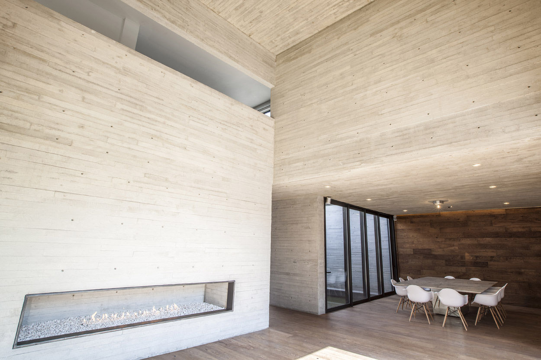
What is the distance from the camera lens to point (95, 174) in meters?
3.51

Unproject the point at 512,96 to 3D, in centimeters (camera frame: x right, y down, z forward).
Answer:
(299, -104, 354)

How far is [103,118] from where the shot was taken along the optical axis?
3.67 meters

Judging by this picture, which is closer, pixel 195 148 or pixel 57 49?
pixel 57 49

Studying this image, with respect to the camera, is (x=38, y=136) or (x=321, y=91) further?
(x=321, y=91)

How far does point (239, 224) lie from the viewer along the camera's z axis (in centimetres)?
498

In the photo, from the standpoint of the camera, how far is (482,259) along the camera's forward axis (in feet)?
28.0

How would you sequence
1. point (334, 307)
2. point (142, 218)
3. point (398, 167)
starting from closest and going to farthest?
1. point (142, 218)
2. point (398, 167)
3. point (334, 307)

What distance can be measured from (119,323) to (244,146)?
3.30m

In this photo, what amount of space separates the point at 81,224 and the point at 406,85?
192 inches

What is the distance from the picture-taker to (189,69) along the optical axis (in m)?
6.39

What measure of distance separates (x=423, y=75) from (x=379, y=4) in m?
1.80

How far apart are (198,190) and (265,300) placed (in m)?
2.37

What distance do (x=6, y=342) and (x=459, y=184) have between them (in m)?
6.78

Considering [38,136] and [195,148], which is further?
[195,148]

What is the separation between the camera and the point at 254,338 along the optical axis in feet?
14.7

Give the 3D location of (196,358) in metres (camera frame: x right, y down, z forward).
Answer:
(-0.94, 2.28, 3.63)

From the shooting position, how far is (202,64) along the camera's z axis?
6219mm

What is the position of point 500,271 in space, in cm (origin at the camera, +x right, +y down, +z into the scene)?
(660, 262, 820)

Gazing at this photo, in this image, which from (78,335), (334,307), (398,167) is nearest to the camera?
(78,335)

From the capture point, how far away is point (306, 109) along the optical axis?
18.6ft

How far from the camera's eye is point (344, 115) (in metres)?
5.04

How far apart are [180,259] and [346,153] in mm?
3113
